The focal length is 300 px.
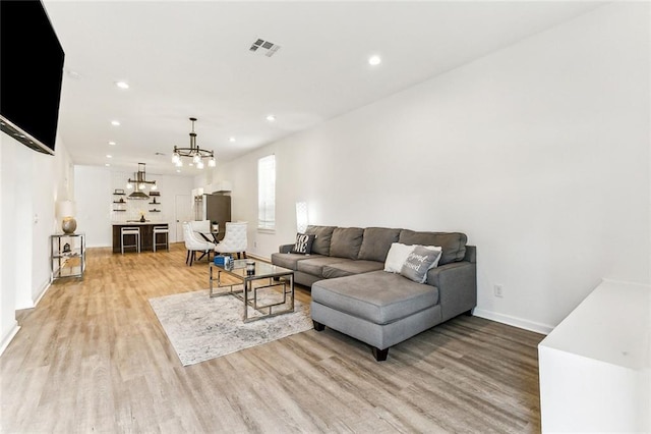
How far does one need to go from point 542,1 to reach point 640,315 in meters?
2.46

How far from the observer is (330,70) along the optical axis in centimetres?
358

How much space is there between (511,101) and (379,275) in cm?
227

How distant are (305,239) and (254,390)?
316cm

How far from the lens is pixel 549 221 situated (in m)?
2.87

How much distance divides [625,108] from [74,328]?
547 centimetres

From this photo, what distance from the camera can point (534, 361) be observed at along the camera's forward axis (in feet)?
7.77

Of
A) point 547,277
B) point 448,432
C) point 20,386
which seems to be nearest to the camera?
point 448,432

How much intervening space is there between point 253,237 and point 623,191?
7.20m

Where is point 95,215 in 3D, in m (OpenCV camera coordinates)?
(-8.15, -0.05, 10.64)

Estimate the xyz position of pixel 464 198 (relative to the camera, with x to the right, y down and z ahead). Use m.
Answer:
(1.62, -0.22, 3.51)

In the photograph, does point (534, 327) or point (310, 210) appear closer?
point (534, 327)

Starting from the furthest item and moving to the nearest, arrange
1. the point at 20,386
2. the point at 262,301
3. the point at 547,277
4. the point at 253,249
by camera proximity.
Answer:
1. the point at 253,249
2. the point at 262,301
3. the point at 547,277
4. the point at 20,386

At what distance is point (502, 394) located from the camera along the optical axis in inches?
76.7

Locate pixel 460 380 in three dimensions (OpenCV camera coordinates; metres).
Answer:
(0.95, 1.15, 2.13)

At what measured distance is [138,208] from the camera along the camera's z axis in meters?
11.5

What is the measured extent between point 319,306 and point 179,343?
1324 mm

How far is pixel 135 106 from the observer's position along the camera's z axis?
4.64 meters

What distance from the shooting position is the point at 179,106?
466 cm

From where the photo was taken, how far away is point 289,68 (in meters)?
3.52

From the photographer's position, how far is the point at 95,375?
2.21m

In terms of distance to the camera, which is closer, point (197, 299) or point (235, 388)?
point (235, 388)

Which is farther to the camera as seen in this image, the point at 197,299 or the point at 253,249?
the point at 253,249
